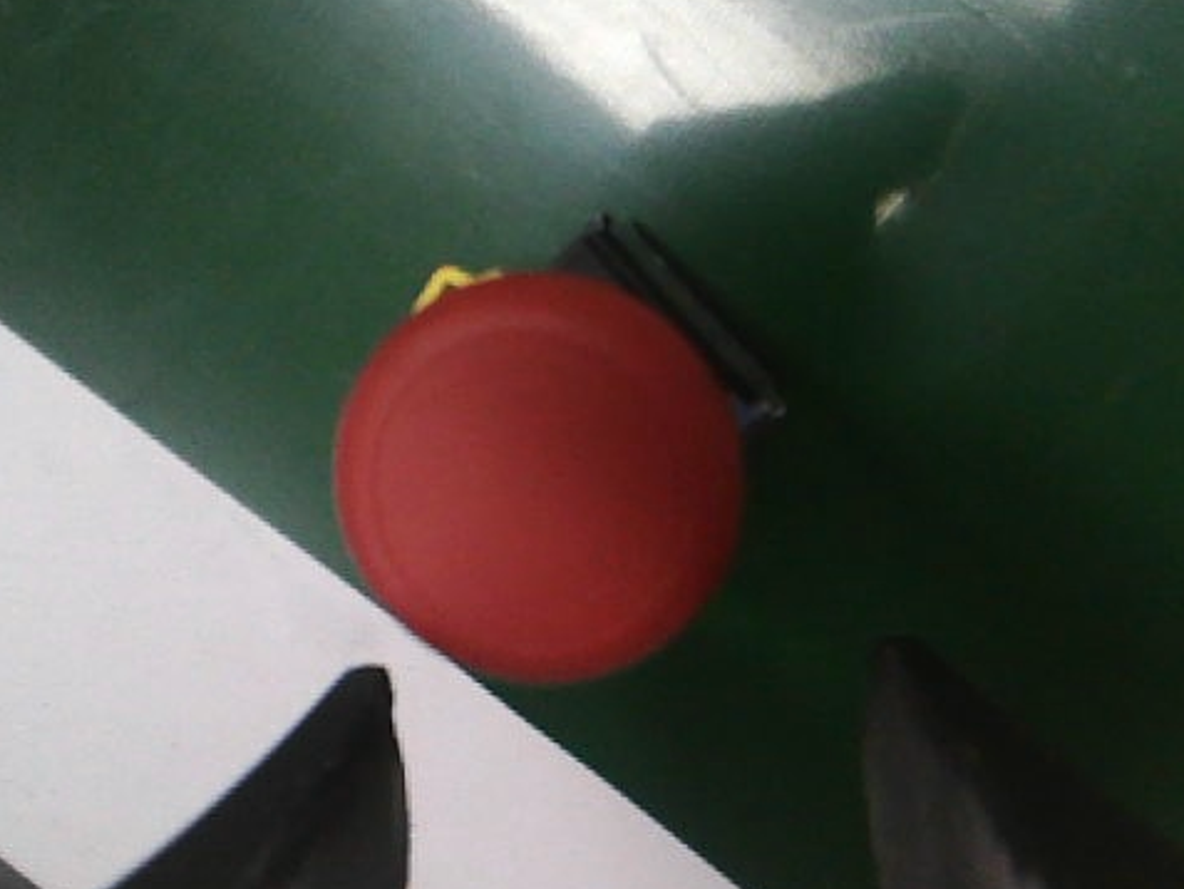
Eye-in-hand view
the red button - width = 38 mm
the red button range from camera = 109 mm
